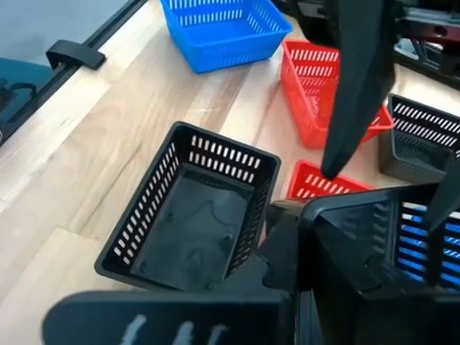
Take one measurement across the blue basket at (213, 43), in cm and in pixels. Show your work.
Physical size ≈ 14.7 cm
Edge pixels: (172, 36), (284, 36)
Size in the image = 284 - 172 = 112 px
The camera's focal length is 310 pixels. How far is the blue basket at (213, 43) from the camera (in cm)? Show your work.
Depth = focal length × physical size / size in the image = 310 × 14.7 / 112 = 40.7 cm
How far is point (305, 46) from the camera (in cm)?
41.8
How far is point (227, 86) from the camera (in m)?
0.415
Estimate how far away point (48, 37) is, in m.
1.440
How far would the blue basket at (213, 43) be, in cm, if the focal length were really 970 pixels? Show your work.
Depth = focal length × physical size / size in the image = 970 × 14.7 / 112 = 127.3 cm
